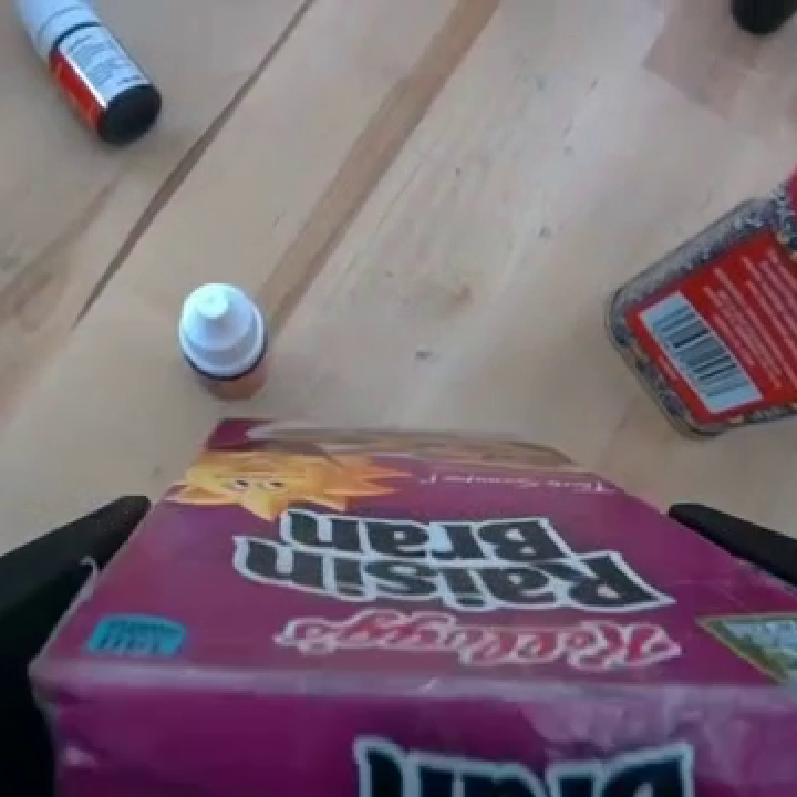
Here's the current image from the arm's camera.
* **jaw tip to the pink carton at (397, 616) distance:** 4 cm.
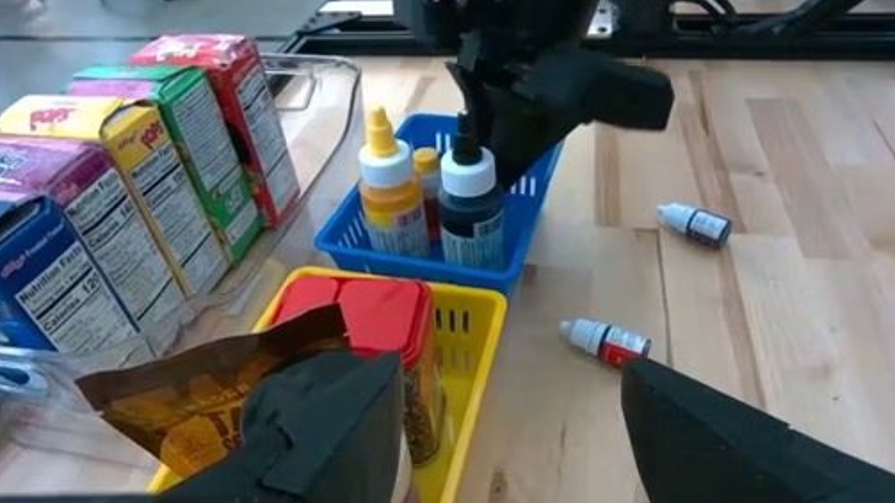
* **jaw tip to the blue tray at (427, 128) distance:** 33 cm.
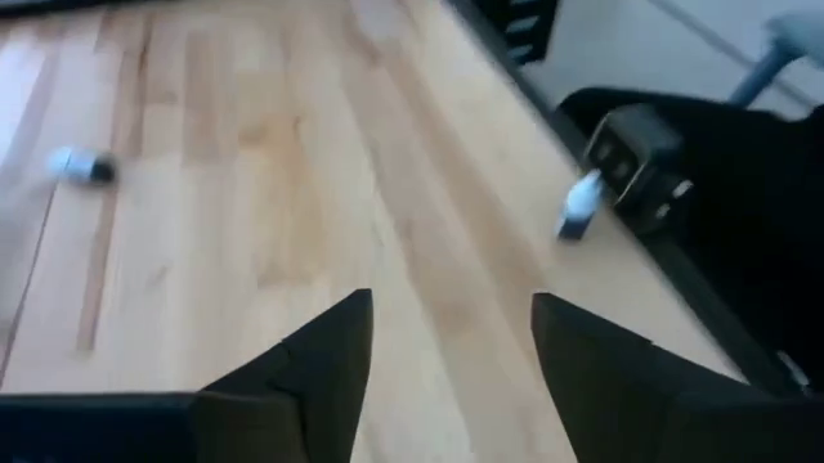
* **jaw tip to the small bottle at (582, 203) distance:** 16 cm.
